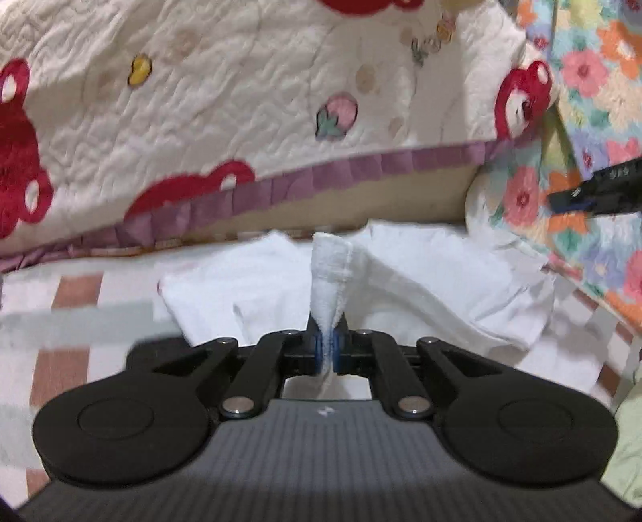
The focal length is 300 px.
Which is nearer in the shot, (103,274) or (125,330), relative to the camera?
(125,330)

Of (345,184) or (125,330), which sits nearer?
(125,330)

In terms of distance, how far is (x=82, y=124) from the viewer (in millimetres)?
261

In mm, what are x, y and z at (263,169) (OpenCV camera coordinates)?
(-84, -110, 402)

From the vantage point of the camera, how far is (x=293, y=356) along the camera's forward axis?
9.4 centimetres

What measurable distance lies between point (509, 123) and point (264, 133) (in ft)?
1.604

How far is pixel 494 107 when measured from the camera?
480 millimetres

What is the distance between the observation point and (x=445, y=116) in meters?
0.475

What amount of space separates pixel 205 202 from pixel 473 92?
515 mm

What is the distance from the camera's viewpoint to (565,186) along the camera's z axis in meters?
0.582

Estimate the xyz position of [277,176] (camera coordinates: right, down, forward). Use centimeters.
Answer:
(-6.5, -10.2, 41.6)

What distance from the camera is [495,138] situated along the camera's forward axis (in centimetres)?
50.5

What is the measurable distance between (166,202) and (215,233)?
0.089 meters

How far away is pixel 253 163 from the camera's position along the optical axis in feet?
1.289

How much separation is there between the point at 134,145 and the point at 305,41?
0.262 meters

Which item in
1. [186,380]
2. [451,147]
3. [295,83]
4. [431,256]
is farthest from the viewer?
[451,147]

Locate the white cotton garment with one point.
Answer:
[421,273]

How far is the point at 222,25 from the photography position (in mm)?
281
